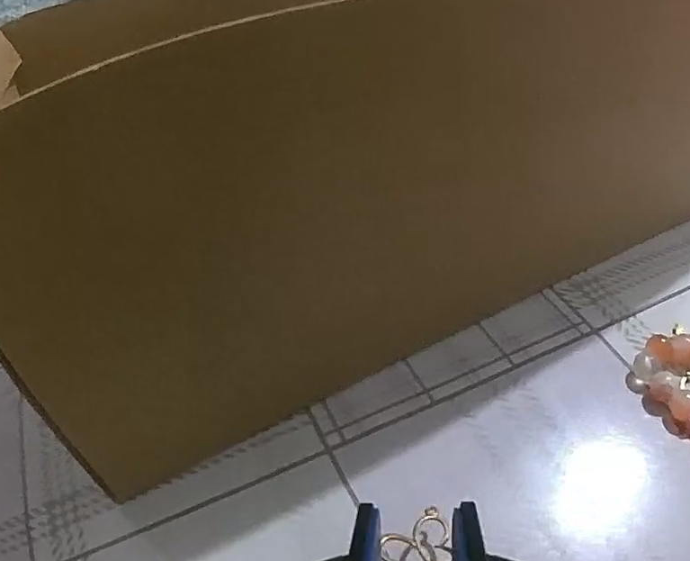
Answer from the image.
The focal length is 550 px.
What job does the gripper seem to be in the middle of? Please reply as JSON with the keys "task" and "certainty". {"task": "picking up or moving small jewelry-like items near a cardboard box, possibly to put them in it", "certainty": "low"}
Which one is farther, camera-wise: the open brown cardboard box @ (343, 192) or pixel (493, 314)? Pixel (493, 314).
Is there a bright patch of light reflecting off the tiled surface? Yes, at the lower right.
How far is pixel (517, 114) from me, looking through this camera? About 13.5 cm.
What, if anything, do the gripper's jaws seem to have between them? A looped, gold-coloured wire-like piece
So how far is pixel (493, 314) from the open brown cardboard box @ (343, 192)? About 8.5 cm.
Along the viewing direction, how far away is pixel (110, 460)? About 13.0 cm.
